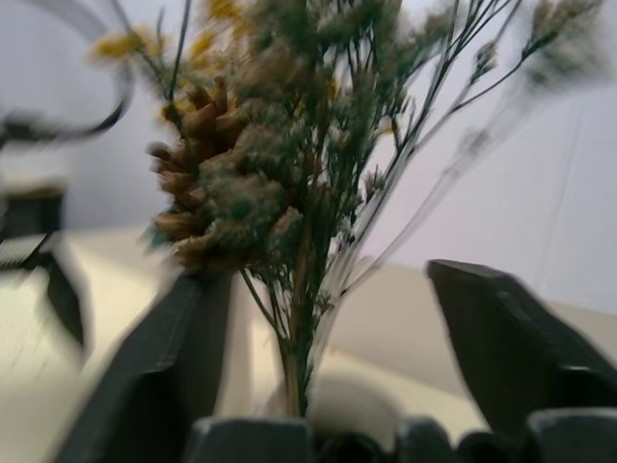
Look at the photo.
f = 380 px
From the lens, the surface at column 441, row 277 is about 103 millimetres away.
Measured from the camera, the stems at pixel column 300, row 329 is 122 millimetres away.
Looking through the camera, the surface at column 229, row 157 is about 90 millimetres away.
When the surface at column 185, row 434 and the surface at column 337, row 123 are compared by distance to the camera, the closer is the surface at column 185, row 434.
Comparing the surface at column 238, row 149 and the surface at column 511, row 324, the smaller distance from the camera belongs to the surface at column 511, row 324.
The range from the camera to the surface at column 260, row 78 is 91 millimetres.
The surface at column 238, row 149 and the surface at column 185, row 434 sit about 61 millimetres from each other.
